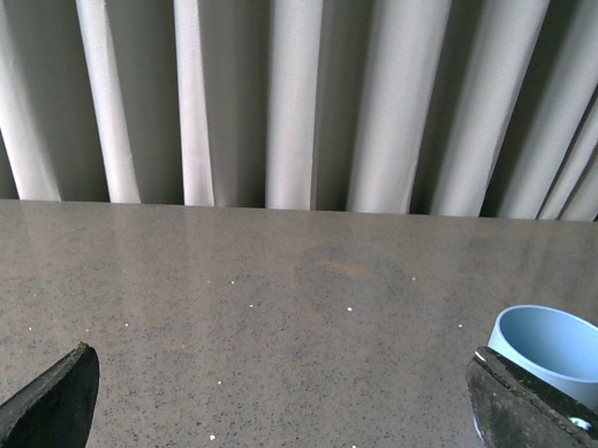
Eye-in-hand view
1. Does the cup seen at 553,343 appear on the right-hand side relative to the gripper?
yes
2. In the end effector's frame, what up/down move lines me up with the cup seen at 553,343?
6.1 inches down
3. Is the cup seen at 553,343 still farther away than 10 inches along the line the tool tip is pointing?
no
